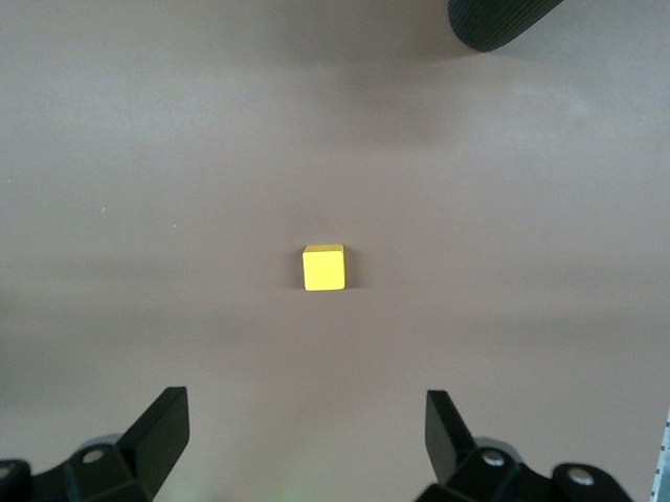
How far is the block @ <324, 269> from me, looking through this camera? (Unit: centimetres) Depth: 50.5 centimetres.
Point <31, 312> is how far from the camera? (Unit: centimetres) Around 57.9 centimetres.
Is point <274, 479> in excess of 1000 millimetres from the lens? Nope
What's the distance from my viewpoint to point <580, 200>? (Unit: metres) Estimated at 0.522 metres.
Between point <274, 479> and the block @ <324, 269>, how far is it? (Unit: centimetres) Around 36.1 centimetres, point to point.
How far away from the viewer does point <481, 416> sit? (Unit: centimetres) It's about 58.9 centimetres away.
